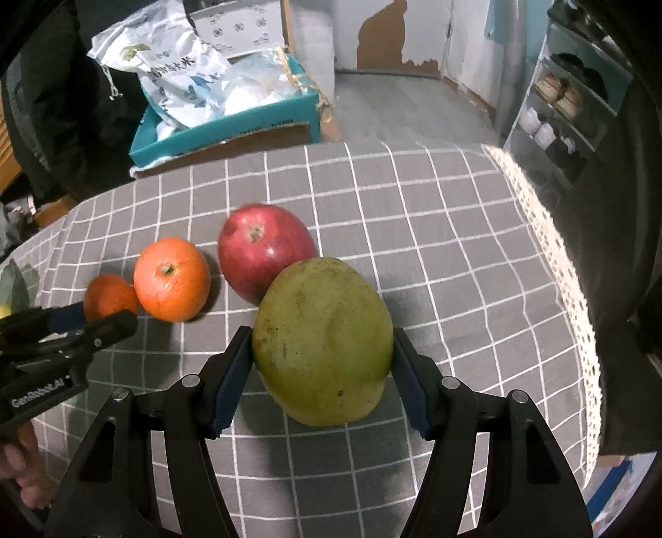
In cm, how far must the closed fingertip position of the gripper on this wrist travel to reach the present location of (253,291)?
5.6

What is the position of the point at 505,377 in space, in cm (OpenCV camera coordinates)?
(14.2, 8.4, 14.5)

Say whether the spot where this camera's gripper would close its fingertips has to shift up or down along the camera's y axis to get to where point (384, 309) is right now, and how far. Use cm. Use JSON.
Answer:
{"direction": "up", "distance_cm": 1.9}

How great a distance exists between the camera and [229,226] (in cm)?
15.6

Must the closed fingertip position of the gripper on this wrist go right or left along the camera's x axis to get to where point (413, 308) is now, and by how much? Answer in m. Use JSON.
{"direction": "right", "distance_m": 0.070}

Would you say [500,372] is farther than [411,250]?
No

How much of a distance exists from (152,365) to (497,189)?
14.29 inches

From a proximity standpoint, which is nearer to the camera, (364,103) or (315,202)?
(315,202)

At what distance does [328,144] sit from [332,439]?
0.845 feet

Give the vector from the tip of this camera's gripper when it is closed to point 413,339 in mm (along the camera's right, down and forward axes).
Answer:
(67, 16, 44)

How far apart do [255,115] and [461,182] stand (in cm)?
32.5

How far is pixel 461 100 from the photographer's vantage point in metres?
1.073

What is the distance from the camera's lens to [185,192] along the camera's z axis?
0.755ft

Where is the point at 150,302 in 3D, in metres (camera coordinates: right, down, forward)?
(-0.121, 0.025, 0.153)

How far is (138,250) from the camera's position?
8.48 inches

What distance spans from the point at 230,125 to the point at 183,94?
144 mm

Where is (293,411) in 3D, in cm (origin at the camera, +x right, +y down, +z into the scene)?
(-1.1, 6.0, 9.5)

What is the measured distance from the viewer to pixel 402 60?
44.09 inches

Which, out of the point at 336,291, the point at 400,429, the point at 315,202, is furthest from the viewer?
the point at 315,202

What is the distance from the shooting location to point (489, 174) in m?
0.212

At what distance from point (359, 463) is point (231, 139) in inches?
18.10

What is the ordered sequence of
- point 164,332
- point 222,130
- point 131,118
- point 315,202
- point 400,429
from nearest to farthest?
point 400,429 → point 164,332 → point 315,202 → point 222,130 → point 131,118

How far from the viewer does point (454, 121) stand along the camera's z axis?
947 millimetres

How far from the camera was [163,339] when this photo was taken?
180mm

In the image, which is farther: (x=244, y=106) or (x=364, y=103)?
(x=364, y=103)

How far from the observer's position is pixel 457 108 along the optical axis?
1019 mm

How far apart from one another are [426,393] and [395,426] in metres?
0.103
